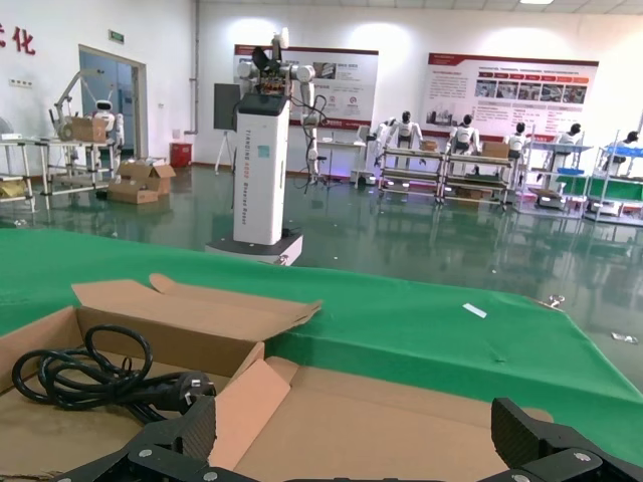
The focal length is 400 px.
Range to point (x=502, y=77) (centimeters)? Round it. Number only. 580
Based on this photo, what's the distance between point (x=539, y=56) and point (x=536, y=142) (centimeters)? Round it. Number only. 127
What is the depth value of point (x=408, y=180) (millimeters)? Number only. 6001
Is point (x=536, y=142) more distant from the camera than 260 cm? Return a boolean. True
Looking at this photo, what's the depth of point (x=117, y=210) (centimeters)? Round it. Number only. 425
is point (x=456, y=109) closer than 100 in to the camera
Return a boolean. False
